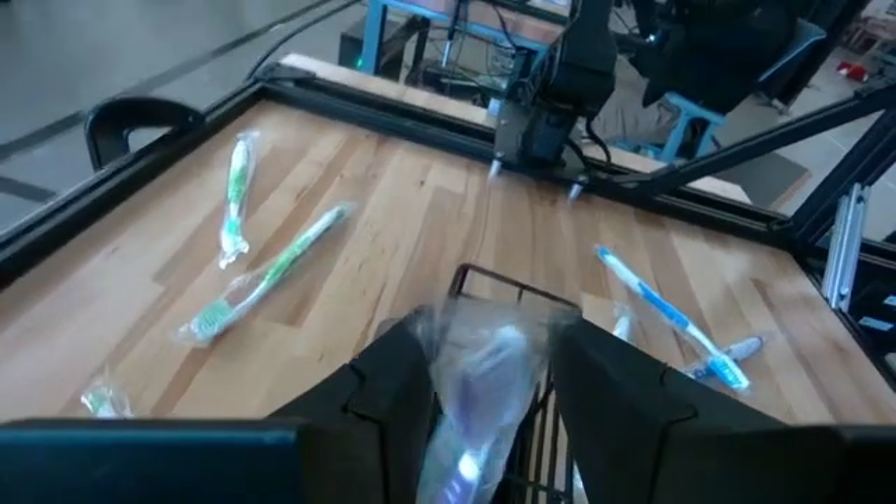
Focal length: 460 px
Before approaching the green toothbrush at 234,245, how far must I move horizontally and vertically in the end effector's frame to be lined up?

The alignment correction needed for the green toothbrush at 234,245 in the tool frame is 18.2 centimeters to the left and 5.9 centimeters down.

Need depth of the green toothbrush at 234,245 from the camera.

It's 35.7 centimeters away.

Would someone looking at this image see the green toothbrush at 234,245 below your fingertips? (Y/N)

N.

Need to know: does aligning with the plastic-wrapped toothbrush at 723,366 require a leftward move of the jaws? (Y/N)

N.

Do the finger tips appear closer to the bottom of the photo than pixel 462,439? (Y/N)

N.

